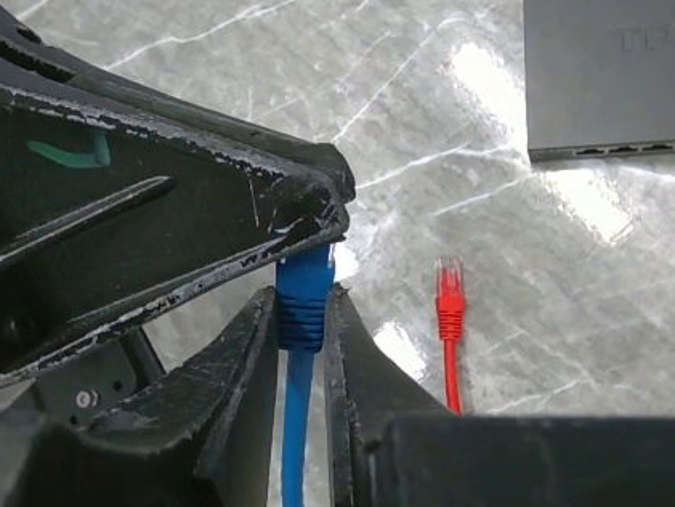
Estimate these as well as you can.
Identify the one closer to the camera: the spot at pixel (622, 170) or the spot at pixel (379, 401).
the spot at pixel (379, 401)
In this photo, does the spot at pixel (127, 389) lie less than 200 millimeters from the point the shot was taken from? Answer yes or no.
no
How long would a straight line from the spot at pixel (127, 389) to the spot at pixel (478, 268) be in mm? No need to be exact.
223 millimeters
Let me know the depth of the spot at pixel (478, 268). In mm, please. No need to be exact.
328 millimeters
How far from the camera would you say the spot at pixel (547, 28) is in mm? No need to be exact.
302 millimeters
